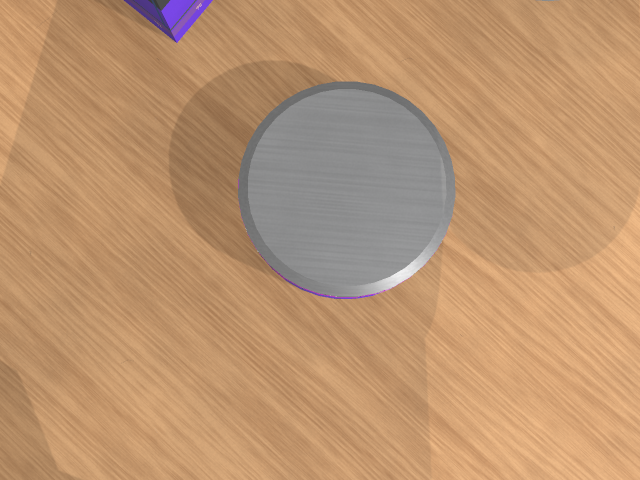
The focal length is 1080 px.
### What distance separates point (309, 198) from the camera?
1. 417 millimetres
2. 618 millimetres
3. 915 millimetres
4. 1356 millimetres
1

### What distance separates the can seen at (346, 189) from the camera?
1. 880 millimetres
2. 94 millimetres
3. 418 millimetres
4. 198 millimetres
3

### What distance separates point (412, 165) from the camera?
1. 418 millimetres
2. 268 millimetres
1

